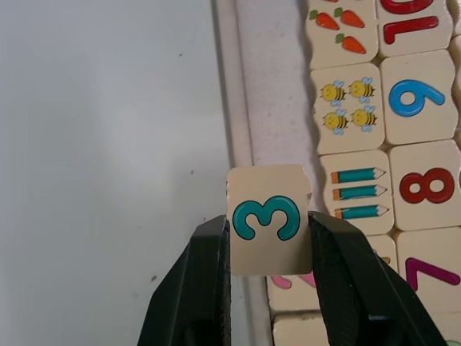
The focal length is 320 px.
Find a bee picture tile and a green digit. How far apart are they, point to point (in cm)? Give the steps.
Bee picture tile: pixel (347, 107), depth ≈ 13.0 cm
Green digit: pixel (279, 203), depth ≈ 9.7 cm
Difference across the image ≈ 5.1 cm
Depth difference = 13.0 - 9.7 = 3.3 cm
Distance = √(difference across the image² + depth difference²) = √(5.1² + 3.3²) = 6.1 cm
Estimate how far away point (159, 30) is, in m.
0.143
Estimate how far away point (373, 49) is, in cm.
12.7
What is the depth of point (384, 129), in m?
0.129
